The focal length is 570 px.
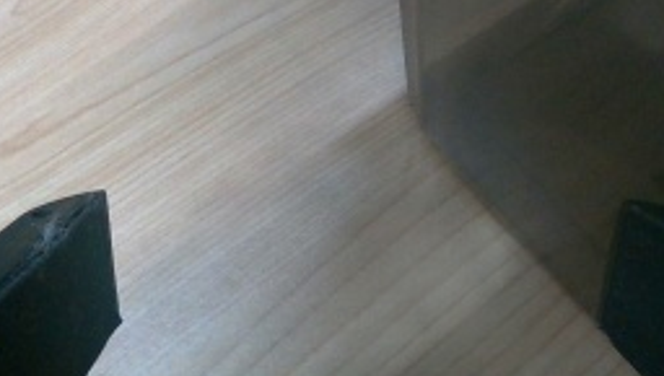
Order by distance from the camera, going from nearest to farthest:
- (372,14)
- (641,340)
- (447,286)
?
(641,340), (447,286), (372,14)

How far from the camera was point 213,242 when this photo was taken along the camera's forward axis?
6.44 inches

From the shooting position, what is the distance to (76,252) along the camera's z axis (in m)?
0.085

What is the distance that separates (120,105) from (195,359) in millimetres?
91

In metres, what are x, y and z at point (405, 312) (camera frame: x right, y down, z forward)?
(0.020, 0.033, 0.151)

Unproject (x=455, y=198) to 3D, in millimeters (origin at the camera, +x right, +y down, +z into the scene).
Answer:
(35, 3, 164)

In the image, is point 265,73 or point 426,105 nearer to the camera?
point 426,105

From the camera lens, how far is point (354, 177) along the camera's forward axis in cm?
16.9

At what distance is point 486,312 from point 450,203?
3.2 cm

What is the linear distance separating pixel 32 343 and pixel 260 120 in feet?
0.387

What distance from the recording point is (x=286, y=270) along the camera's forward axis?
158 mm

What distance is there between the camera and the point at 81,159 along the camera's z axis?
18.0cm

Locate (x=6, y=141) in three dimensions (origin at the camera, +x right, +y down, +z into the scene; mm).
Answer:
(-110, -16, 185)

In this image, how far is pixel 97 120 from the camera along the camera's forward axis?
0.186 meters

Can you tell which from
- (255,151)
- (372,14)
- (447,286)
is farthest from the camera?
(372,14)

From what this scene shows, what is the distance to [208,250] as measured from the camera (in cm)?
16.3

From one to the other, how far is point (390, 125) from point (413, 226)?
0.034m

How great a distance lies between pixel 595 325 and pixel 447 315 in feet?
0.121

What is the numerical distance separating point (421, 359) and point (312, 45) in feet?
0.355

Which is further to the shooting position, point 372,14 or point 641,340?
point 372,14

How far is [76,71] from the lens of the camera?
0.196 m

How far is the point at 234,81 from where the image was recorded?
0.619ft

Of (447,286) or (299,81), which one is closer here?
(447,286)
